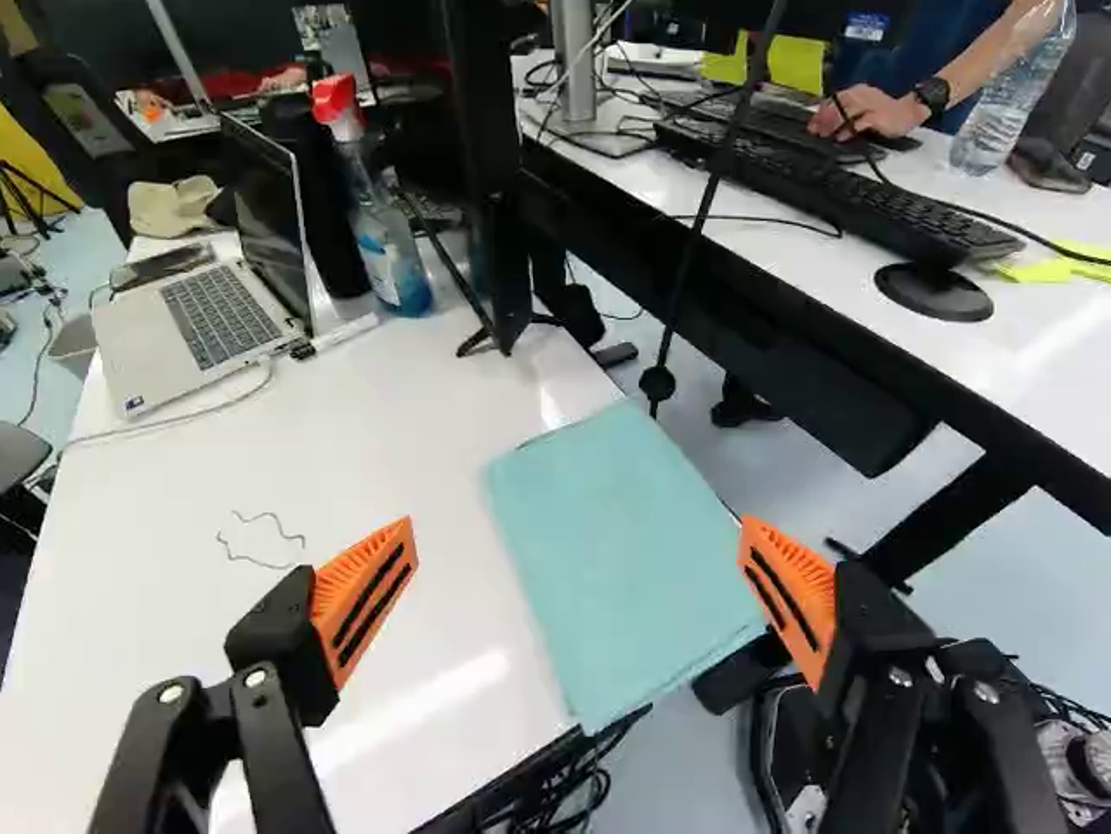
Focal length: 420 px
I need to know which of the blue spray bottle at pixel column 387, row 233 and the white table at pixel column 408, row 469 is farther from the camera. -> the blue spray bottle
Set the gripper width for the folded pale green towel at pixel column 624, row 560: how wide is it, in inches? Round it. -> around 8 inches
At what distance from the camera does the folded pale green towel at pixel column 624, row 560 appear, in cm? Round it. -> around 34 centimetres
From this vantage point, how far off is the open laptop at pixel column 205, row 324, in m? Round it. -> around 0.57 metres
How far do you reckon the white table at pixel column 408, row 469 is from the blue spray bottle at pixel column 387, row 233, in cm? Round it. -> around 32 centimetres
